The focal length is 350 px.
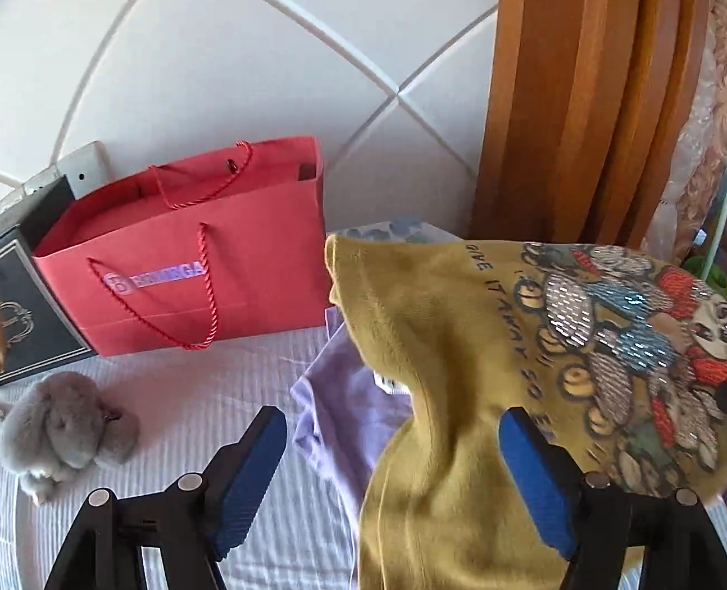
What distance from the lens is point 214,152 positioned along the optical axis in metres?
0.286

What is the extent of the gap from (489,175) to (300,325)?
1.209ft

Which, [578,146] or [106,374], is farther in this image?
[578,146]

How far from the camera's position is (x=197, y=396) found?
0.270m

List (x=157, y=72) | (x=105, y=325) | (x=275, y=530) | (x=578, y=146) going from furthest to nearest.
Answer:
(x=578, y=146)
(x=157, y=72)
(x=105, y=325)
(x=275, y=530)

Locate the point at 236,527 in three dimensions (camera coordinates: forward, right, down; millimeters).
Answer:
(63, -31, 53)

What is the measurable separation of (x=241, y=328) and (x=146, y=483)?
0.540 ft

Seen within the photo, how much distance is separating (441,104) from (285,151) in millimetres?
303

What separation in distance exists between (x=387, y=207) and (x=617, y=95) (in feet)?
1.384

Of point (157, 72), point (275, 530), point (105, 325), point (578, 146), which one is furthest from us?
point (578, 146)

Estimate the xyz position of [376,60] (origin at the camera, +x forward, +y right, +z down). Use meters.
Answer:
(0.400, 0.011, -0.324)

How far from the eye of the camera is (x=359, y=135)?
474mm

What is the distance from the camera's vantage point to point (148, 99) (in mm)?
348

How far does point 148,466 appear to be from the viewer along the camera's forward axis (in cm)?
22.2

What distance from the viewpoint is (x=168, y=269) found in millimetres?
238

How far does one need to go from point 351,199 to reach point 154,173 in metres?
0.321

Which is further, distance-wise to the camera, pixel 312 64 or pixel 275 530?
pixel 312 64

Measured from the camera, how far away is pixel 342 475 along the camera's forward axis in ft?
0.415

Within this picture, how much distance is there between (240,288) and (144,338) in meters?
0.125

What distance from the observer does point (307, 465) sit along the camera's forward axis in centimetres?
22.6

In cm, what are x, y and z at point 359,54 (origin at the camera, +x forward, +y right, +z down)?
(38.9, -1.1, -32.7)

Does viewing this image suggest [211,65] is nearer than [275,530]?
No

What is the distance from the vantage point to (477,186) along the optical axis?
0.536m
